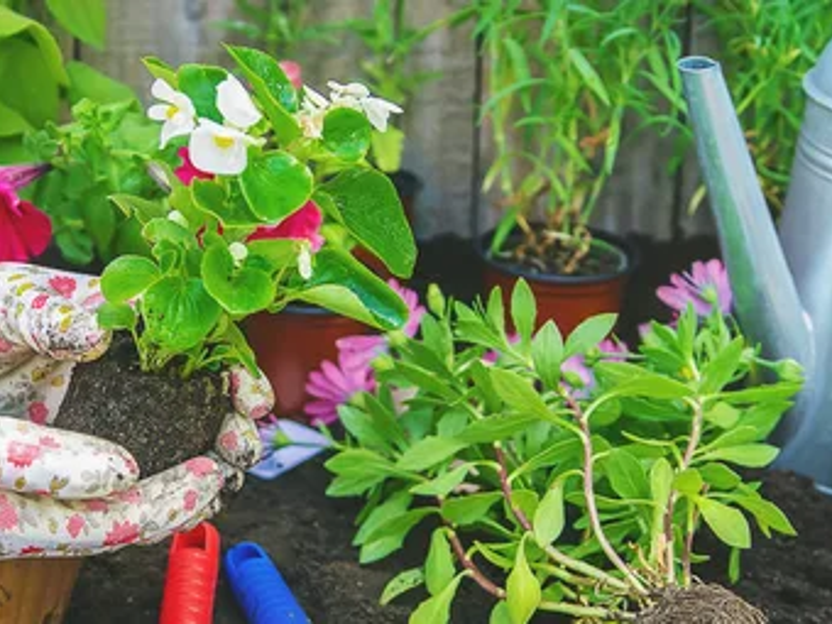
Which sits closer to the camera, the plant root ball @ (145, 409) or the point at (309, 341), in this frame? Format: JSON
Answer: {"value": "plant root ball @ (145, 409)"}
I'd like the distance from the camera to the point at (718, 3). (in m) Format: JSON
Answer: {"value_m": 1.766}
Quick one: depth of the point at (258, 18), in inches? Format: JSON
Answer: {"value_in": 69.6}
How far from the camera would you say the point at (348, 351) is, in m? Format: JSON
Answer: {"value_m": 1.592}
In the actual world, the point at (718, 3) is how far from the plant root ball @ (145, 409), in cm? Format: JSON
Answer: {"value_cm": 60.7}
